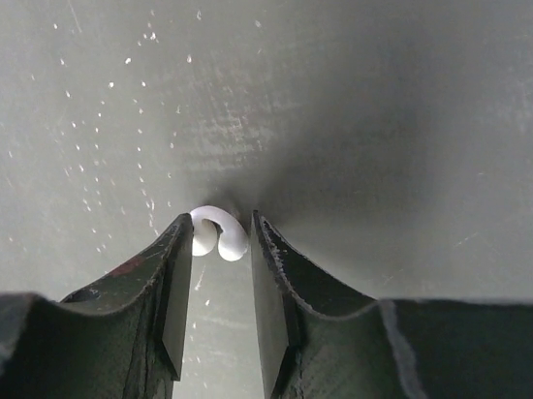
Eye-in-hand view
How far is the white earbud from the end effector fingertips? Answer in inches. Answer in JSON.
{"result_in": 0.4}
